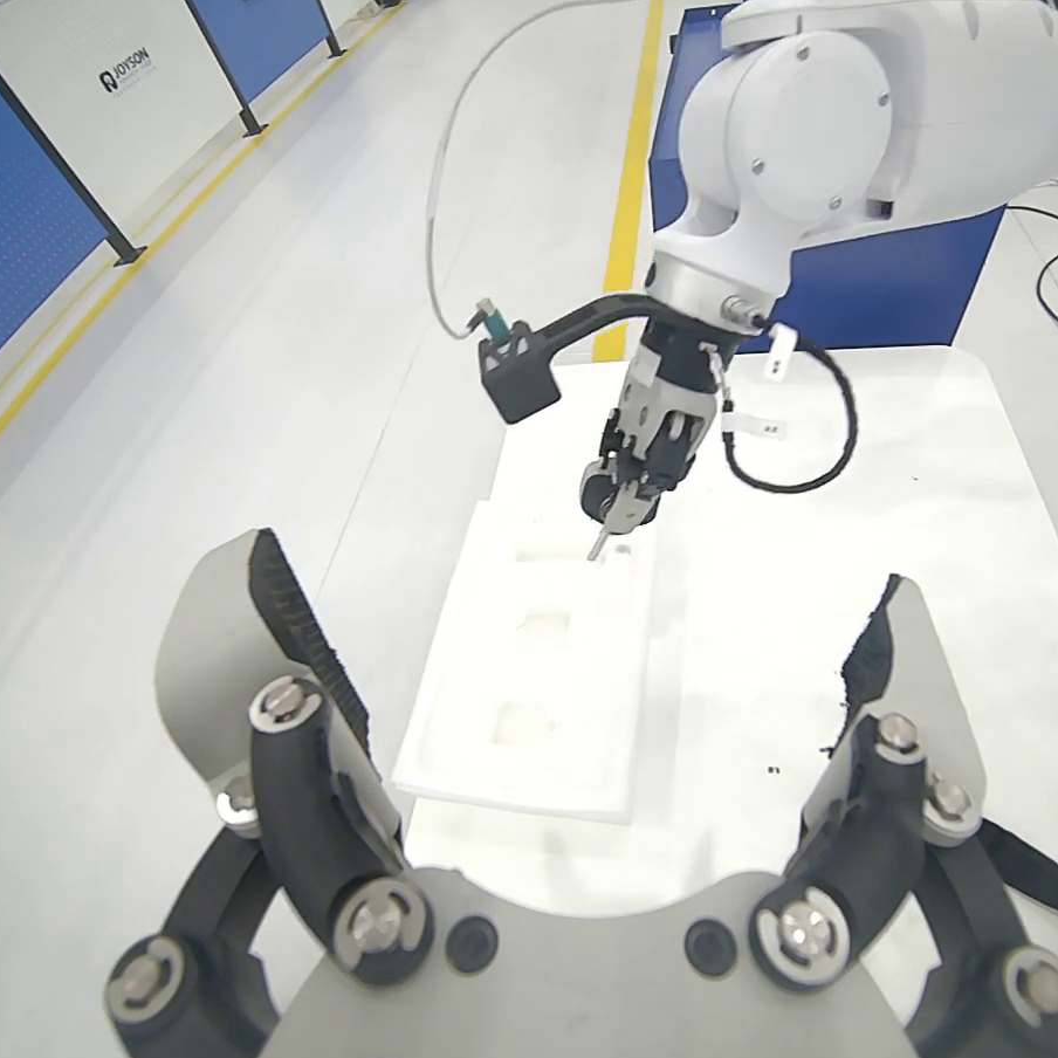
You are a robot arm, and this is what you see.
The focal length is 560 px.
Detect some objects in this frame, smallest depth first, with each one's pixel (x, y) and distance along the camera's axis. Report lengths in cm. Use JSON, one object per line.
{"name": "white foam tray", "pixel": [529, 698], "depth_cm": 49.6}
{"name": "blue partition panel", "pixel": [912, 287], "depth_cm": 70.4}

